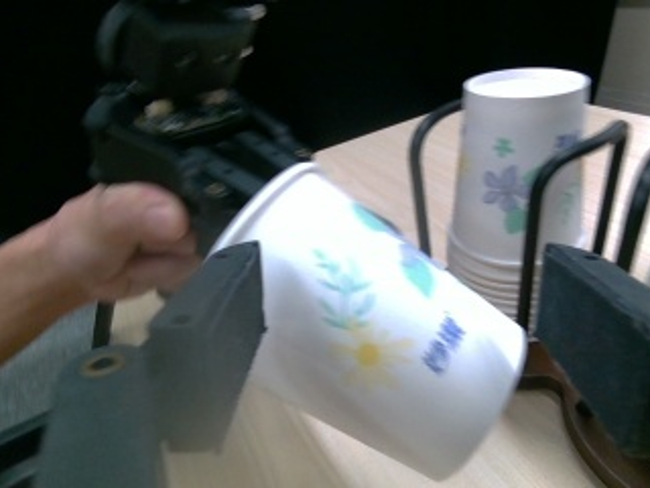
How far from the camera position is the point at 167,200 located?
0.164 meters

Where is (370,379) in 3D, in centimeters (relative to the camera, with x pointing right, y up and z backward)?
(1.2, -3.5, -11.3)

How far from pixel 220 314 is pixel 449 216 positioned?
339mm

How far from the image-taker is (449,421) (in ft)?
0.368

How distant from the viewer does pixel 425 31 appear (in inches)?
41.64

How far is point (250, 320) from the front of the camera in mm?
85

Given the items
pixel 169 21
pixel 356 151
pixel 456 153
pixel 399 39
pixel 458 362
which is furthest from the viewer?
pixel 399 39

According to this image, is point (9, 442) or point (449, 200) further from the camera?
point (449, 200)

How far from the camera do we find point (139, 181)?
17.4cm

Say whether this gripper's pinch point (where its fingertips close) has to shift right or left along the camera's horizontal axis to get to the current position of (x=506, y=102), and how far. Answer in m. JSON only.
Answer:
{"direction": "right", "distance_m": 0.059}

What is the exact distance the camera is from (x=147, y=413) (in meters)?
0.056

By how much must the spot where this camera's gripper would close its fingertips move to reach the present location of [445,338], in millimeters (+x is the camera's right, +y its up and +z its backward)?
(14, -18, -2)

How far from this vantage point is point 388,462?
8.26 inches

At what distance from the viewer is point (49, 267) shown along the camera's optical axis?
22.8 cm

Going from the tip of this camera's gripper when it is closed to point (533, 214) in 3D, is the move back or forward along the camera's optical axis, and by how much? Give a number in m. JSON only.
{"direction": "forward", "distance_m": 0.063}

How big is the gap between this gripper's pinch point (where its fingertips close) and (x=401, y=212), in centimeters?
29.8

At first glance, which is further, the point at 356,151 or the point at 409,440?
the point at 356,151

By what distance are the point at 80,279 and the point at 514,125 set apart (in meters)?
0.216

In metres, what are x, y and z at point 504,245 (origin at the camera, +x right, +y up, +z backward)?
(0.087, 0.000, -0.207)

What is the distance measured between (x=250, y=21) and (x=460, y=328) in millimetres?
151

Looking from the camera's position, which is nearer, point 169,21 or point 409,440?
point 409,440

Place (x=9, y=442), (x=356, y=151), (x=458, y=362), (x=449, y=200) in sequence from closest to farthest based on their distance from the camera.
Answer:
(x=458, y=362), (x=9, y=442), (x=449, y=200), (x=356, y=151)

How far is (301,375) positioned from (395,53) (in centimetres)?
107.0

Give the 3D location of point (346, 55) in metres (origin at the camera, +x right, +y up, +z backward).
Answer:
(0.051, 0.435, -1.018)

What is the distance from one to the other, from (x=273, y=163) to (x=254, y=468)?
15.0cm

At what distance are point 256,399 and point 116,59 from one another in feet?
0.604

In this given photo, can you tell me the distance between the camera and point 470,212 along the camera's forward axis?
21.5 cm
